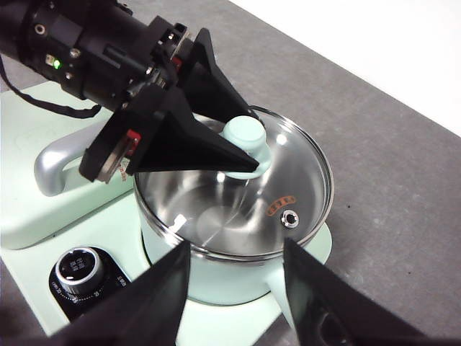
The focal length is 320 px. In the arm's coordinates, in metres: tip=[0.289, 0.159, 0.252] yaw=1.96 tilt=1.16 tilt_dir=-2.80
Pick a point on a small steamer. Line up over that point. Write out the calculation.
Small steamer: at (230, 277)
Where the gripper would land: below the image
Offset right in the image: about 0.008 m
Offset up in the image: about 0.043 m
Image right, in the arm's axes = (cos(yaw), sin(yaw)) = (cos(1.96), sin(1.96)) = (-0.379, 0.925)
Image up, in the arm's axes = (-sin(yaw), cos(yaw)) = (-0.925, -0.379)
Move = offset right * image right + offset up * image up = 0.008 * (-0.379, 0.925) + 0.043 * (-0.925, -0.379) = (-0.043, -0.009) m
Goal = tip + move = (0.289, 0.159) + (-0.043, -0.009) = (0.246, 0.150) m
Distance to move = sqrt((-0.043)^2 + (-0.009)^2) = 0.044 m
Lined up to begin with (within 0.02 m)? 0.044 >= 0.02, so no
